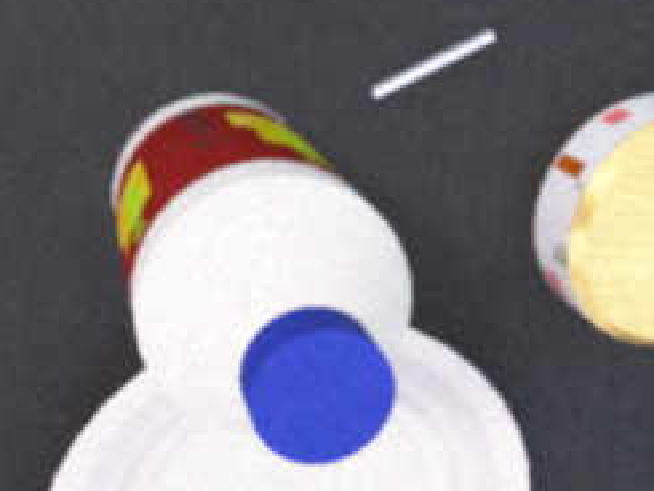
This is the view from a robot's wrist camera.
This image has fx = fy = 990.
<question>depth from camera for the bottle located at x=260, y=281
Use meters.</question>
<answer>0.207 meters</answer>
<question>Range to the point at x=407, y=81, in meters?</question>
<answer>0.330 meters</answer>
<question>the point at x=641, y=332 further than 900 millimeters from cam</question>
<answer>nope</answer>
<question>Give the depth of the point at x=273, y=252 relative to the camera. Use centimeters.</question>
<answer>21.1 centimeters</answer>
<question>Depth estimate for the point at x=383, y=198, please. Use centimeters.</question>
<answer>34.5 centimeters</answer>
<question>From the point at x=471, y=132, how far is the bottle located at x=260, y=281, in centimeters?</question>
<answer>15.9 centimeters</answer>
